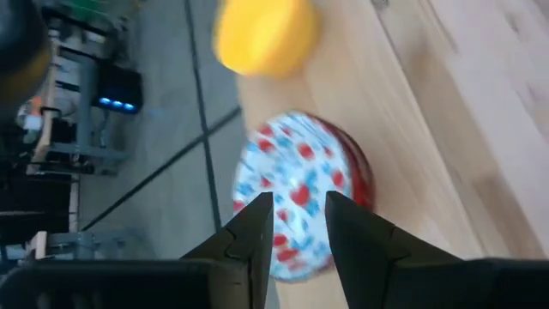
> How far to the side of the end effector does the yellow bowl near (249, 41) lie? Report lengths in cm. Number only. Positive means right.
-4.5
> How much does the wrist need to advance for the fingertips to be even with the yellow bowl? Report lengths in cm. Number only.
27.4
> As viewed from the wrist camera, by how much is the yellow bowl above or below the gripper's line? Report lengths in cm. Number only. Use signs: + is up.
7.3
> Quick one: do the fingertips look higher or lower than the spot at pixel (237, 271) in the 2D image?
higher
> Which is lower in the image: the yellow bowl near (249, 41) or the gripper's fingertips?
the gripper's fingertips
